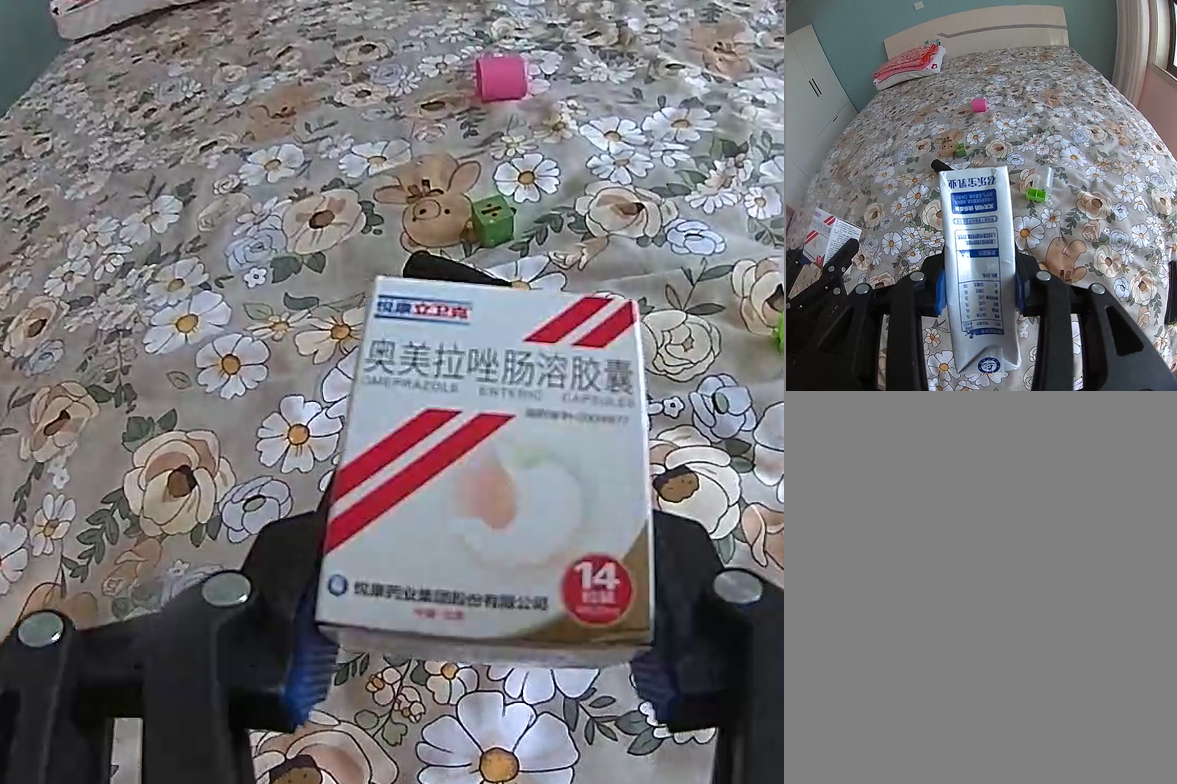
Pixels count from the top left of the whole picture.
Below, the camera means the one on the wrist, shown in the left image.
the spot at <619, 484> camera distance ... 3.3 in
3D distance between the white medicine box @ <493, 452> and the floral bed @ <61, 346> ... 23.7 in
farther object (the white medicine box @ <493, 452> | the spot at <223, 528>) ... the spot at <223, 528>
the floral bed @ <61, 346> z distance from camera ... 22.9 in
viewer distance to the spot at <233, 296> ... 22.0 in
the spot at <255, 696> depth from viewpoint ... 2.8 in
